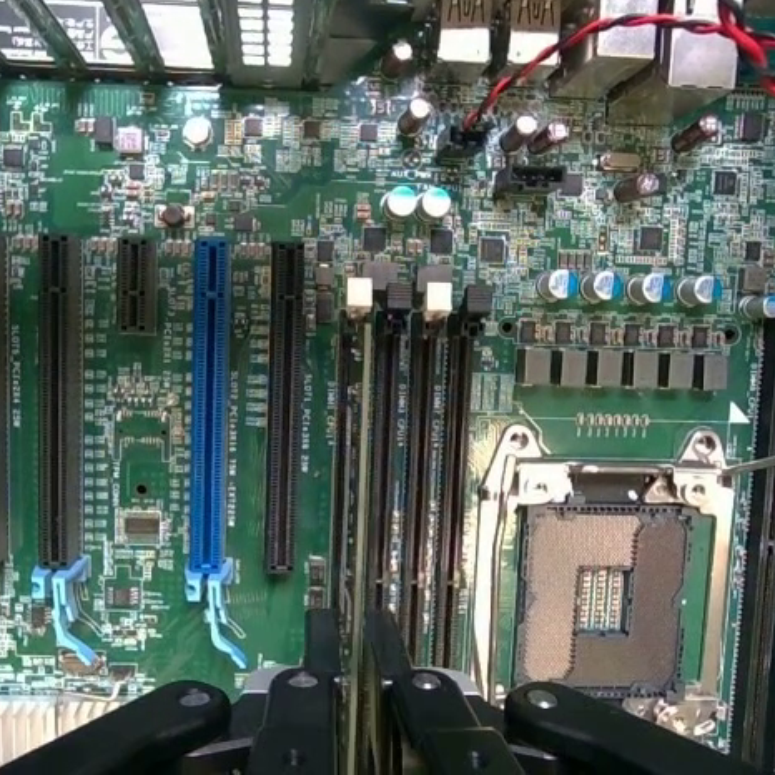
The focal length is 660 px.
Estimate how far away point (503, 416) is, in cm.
19.1
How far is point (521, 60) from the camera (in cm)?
16.9
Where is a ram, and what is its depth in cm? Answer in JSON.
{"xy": [363, 509], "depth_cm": 18.7}
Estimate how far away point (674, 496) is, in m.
0.193
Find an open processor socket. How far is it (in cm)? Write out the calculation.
Pixel: (604, 594)
Edge pixels: (478, 562), (729, 564)
Size in pixels = sqrt((729 - 478)^2 + (564 - 562)^2) = 251 px
True size ≈ 7.8 cm
Distance = focal length * true size / size in pixels = 660 * 7.8 / 251 = 20.5 cm
